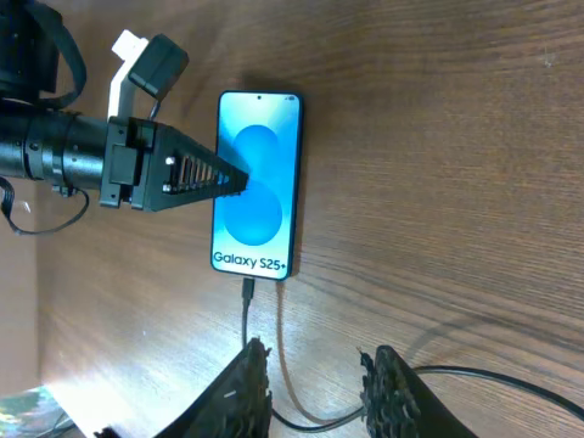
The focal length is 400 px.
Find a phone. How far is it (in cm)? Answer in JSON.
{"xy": [259, 116], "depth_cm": 33.5}
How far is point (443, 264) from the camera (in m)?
0.26
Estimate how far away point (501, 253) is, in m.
0.23
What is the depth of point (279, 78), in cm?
34.8
